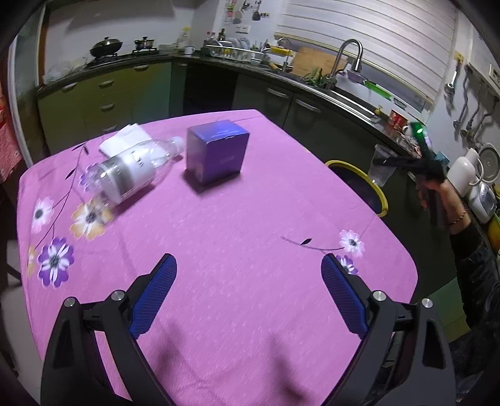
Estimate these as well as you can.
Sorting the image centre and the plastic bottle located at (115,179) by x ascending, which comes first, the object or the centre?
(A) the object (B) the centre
A
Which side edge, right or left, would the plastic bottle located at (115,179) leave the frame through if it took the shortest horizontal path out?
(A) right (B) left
B
